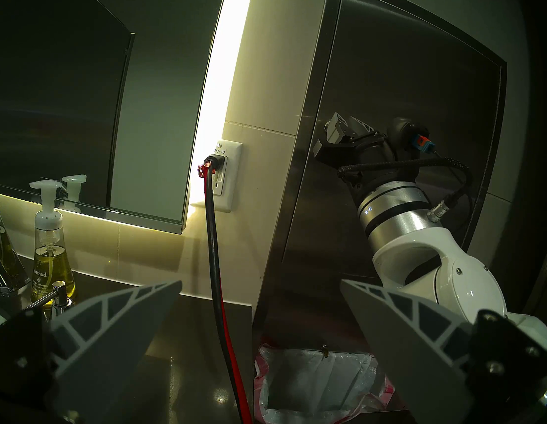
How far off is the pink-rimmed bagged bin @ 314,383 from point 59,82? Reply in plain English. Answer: Around 881mm, point to point.
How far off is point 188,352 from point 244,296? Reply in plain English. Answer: Around 157mm, point to point.
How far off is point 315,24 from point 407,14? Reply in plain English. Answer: Around 182mm, point to point.
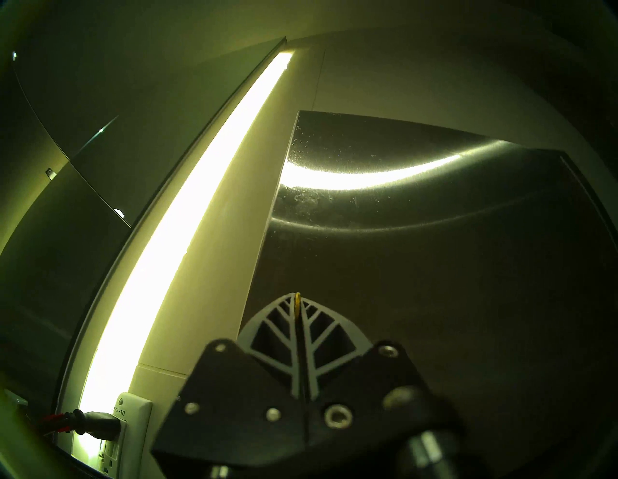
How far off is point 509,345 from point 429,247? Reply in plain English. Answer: Around 102mm, point to point.
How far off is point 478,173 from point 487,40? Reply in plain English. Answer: Around 971mm, point to point.
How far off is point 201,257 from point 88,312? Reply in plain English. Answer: Around 134mm, point to point.
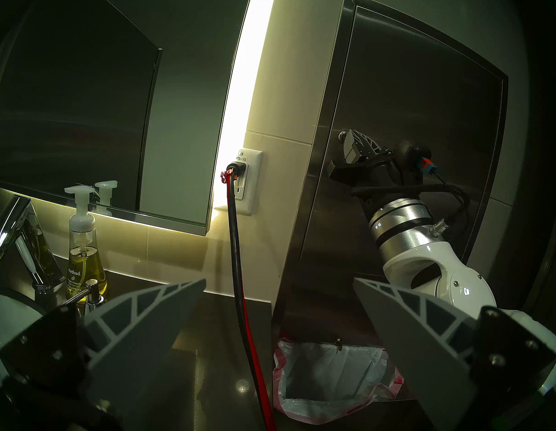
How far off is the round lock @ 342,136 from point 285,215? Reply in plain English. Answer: Around 180mm, point to point.
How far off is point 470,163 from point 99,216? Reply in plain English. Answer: Around 791mm, point to point.
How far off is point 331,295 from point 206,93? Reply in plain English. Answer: Around 457mm, point to point.
